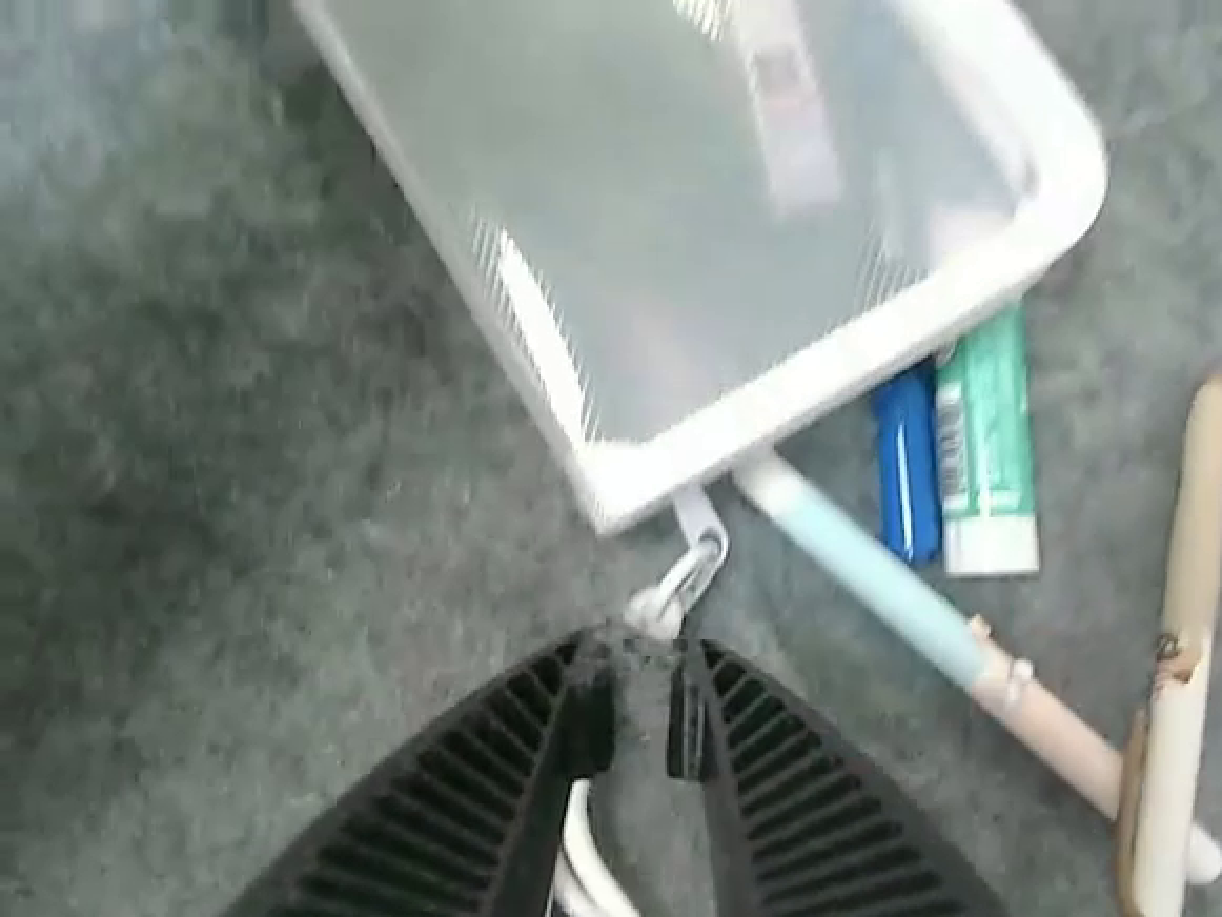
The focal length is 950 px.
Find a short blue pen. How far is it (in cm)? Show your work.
Position in the image: (909, 461)
Opposite edges: (878, 462), (934, 460)
Apparent size = √((934 - 878)² + (462 - 460)²) = 56 px
Real size ≈ 1.2 cm
Depth = focal length · real size / apparent size = 950 · 1.2 / 56 = 20.4 cm
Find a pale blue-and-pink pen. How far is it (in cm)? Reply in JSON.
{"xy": [926, 632], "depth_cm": 20.4}
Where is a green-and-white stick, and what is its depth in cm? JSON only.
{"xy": [985, 440], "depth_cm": 20.3}
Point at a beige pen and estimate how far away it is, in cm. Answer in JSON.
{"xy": [1178, 697], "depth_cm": 20.2}
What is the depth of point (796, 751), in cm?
10.8
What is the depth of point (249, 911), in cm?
8.1
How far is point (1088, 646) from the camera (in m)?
0.22
